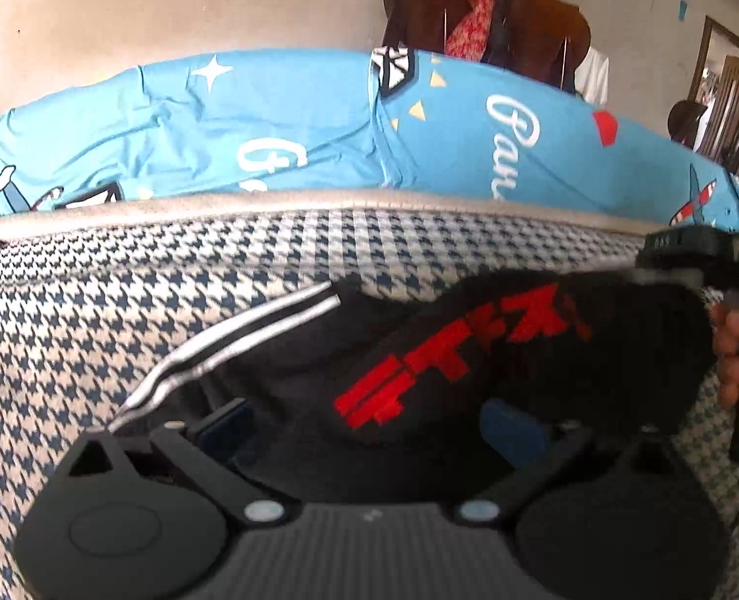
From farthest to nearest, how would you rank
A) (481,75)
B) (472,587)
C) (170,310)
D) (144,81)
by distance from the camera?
(481,75) → (144,81) → (170,310) → (472,587)

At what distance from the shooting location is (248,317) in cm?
25.7

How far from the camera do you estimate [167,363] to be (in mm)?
225

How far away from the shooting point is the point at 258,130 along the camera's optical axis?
35.7 centimetres

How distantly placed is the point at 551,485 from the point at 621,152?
1.895ft

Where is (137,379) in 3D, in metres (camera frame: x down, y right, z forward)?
(0.055, -0.167, 0.220)

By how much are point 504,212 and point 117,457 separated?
1.463 feet

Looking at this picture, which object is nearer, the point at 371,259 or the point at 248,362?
the point at 248,362

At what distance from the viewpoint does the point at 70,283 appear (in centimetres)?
25.2

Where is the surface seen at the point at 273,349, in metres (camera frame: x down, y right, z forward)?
(0.034, -0.066, 0.241)

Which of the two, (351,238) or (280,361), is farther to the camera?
(351,238)

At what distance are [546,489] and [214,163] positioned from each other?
0.41 meters

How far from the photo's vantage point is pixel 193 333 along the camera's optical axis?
255 mm

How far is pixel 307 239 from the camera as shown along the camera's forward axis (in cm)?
34.4

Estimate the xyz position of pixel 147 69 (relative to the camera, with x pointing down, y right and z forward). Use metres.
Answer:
(-0.279, -0.263, 0.309)

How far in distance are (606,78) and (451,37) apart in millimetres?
828

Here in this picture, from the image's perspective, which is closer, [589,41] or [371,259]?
[371,259]

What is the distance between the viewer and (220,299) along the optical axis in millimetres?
274

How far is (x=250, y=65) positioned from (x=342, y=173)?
0.558ft

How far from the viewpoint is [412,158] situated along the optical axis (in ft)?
1.32

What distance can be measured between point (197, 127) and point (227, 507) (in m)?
0.40

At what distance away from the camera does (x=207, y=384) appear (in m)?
0.22

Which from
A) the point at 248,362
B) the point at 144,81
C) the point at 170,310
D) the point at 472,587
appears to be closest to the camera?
the point at 472,587
